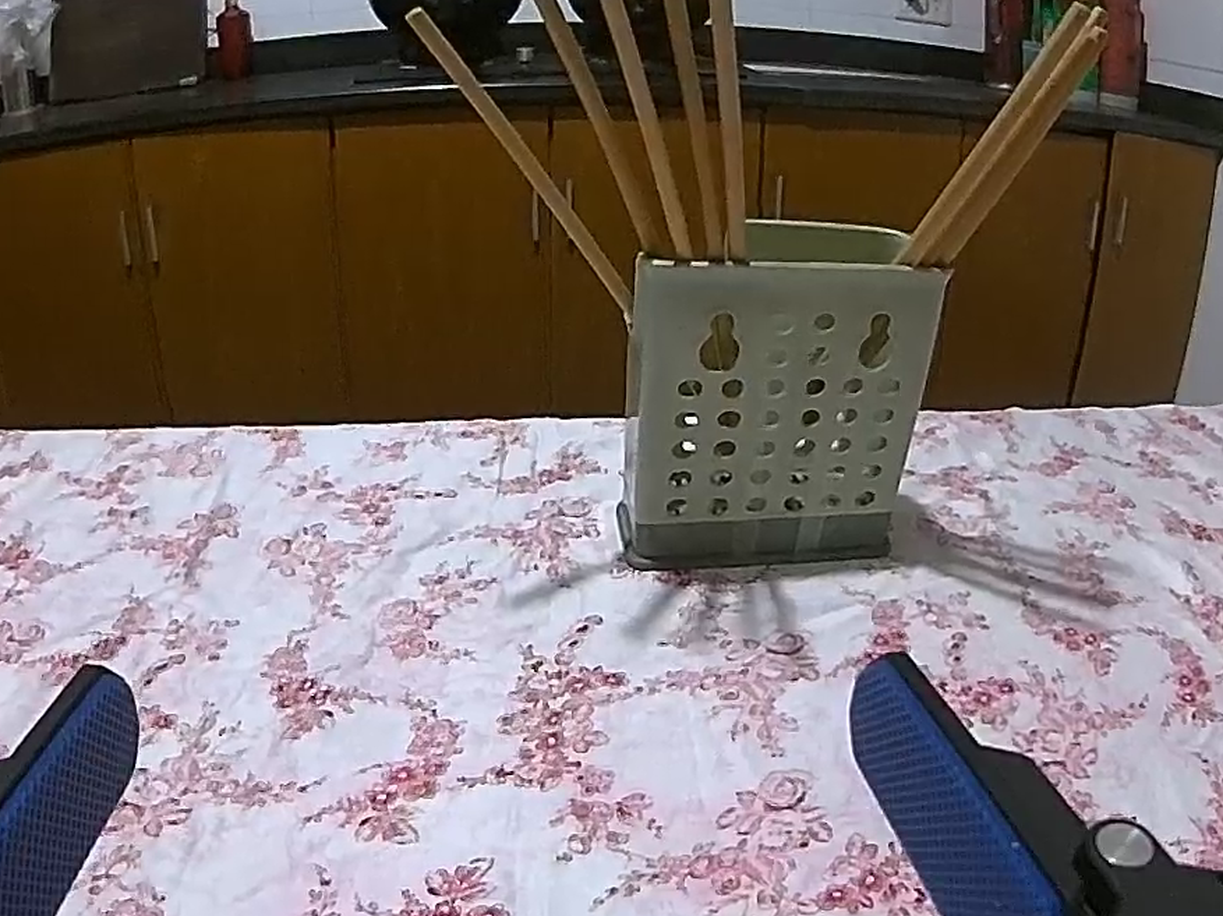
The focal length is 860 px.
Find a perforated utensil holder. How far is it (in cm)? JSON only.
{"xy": [762, 423], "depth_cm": 35.2}
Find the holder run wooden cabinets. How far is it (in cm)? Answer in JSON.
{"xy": [221, 269], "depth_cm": 152.5}
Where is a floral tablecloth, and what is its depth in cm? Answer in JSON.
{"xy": [441, 853], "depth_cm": 24.4}
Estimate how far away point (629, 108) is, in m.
1.413
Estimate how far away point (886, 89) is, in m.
1.403
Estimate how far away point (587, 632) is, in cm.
34.3
